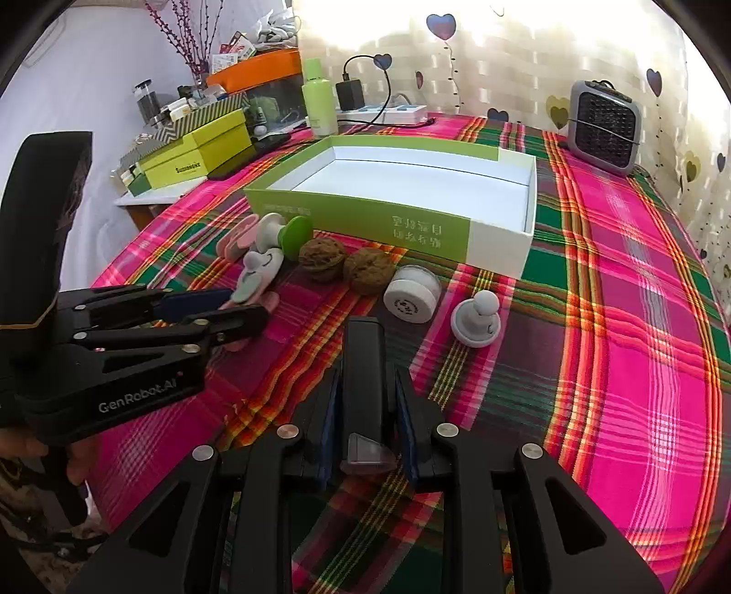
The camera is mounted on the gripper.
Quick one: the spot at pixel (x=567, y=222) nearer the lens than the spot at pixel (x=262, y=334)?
No.

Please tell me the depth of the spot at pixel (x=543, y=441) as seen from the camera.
The spot at pixel (x=543, y=441) appears at a camera distance of 96 millimetres.

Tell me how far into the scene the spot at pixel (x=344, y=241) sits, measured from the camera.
The depth of the spot at pixel (x=344, y=241) is 206 millimetres.

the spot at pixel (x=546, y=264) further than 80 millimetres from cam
Yes.

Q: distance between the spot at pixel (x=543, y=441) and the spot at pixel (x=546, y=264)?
The actual distance between the spot at pixel (x=543, y=441) and the spot at pixel (x=546, y=264) is close to 118 millimetres.

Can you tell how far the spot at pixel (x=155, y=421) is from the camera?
The estimated depth of the spot at pixel (x=155, y=421) from the camera is 128 millimetres.

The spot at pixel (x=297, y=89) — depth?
The distance from the camera to the spot at pixel (x=297, y=89) is 535 millimetres.

